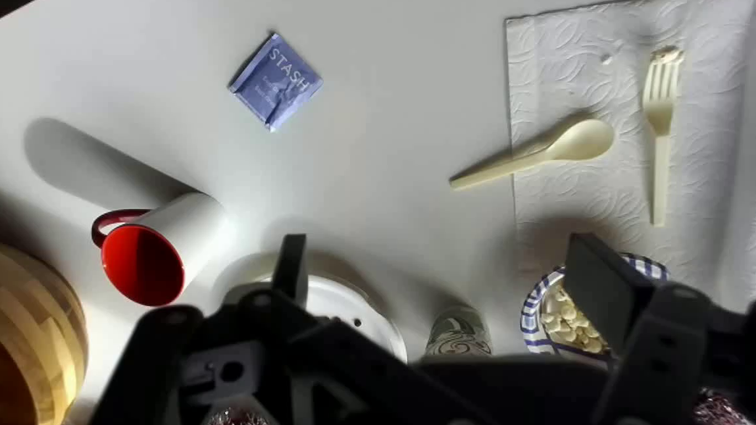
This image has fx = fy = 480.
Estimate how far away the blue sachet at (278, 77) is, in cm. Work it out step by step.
Actual span ~ 7.3 cm
Opposite edges: (249, 108), (299, 57)
Apparent span = sqrt((299 - 249)**2 + (108 - 57)**2) = 71 px
Distance from the camera = focal length * actual span / apparent span = 480 * 7.3 / 71 = 49.4 cm
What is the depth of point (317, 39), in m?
0.454
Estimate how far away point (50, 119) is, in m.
0.559
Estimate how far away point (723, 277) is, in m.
0.442
